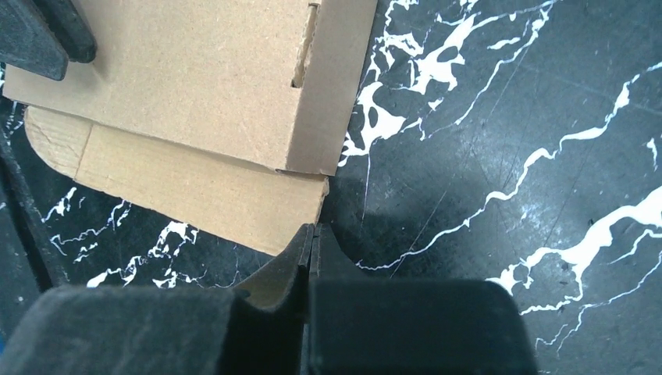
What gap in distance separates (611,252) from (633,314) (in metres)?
0.024

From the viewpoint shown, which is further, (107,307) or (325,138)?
(325,138)

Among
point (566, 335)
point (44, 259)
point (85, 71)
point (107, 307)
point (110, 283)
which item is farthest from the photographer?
point (44, 259)

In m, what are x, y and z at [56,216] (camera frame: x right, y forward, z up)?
(-0.202, 0.246, -0.019)

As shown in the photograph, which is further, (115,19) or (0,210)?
(0,210)

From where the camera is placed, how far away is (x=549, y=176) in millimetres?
137

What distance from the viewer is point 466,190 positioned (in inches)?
5.85

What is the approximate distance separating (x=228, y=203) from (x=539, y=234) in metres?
0.147

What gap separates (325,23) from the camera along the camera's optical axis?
4.89 inches

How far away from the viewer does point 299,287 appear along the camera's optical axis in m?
0.083

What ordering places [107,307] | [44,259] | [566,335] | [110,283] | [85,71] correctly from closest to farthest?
[107,307] → [566,335] → [85,71] → [110,283] → [44,259]

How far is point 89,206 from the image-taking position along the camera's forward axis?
0.233 meters

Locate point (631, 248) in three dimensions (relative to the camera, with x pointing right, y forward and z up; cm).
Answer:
(11.5, 12.8, -2.2)

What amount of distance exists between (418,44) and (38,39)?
0.157 m

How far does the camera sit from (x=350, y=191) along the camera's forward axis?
0.548 ft

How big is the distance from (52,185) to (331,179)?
0.220 meters

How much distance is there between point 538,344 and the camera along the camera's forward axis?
0.138 meters

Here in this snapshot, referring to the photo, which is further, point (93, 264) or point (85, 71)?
point (93, 264)

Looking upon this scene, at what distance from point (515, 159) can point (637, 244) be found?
5.3cm

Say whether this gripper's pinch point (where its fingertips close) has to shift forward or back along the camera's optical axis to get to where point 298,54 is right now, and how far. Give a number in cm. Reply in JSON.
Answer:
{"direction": "back", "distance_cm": 2.9}

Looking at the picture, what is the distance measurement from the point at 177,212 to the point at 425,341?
0.606ft

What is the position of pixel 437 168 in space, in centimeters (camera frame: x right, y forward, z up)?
(4.8, 15.3, 1.0)

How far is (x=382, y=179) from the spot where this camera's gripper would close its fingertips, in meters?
0.041

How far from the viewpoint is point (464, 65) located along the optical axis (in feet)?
0.489

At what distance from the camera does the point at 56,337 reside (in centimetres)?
3.0

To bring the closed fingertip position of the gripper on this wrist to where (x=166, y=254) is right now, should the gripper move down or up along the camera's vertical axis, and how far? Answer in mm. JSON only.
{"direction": "down", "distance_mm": 21}

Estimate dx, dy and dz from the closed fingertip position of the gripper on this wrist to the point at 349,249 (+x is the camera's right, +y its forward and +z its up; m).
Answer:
(0.017, 0.018, -0.011)
